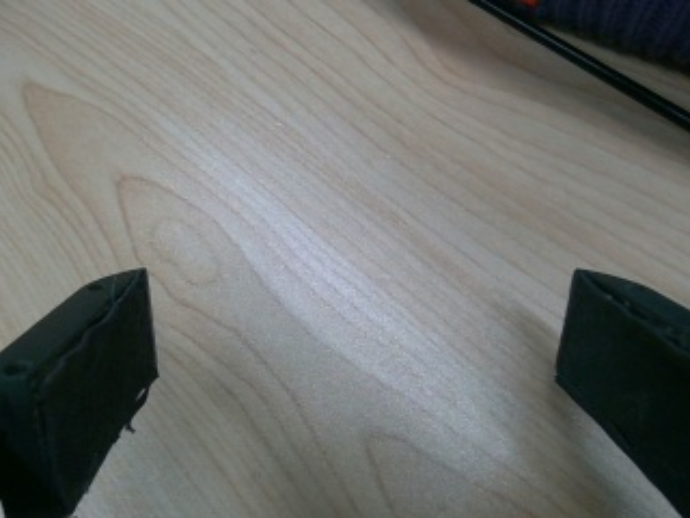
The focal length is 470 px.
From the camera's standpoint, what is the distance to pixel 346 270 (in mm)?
118

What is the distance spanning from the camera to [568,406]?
0.10 m

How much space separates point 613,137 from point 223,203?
0.11 meters

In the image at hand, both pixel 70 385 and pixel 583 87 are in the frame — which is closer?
pixel 70 385

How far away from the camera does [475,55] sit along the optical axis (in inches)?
5.72

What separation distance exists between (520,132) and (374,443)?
0.09m

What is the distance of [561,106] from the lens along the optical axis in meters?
0.14

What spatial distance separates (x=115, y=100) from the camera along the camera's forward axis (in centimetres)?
14.4

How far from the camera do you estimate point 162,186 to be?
13.0 centimetres

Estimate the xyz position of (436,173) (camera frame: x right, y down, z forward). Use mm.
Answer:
(25, -23, 129)

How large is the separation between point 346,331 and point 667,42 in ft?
0.38

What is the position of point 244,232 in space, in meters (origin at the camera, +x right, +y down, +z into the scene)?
(-0.027, -0.007, 0.124)

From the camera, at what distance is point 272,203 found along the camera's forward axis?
0.416ft

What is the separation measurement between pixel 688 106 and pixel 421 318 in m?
0.10

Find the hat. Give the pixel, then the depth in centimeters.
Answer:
(680, 33), 12.6 centimeters

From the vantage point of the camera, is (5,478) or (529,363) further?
(529,363)

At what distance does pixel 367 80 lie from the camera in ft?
0.47

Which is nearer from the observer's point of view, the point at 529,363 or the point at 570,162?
the point at 529,363
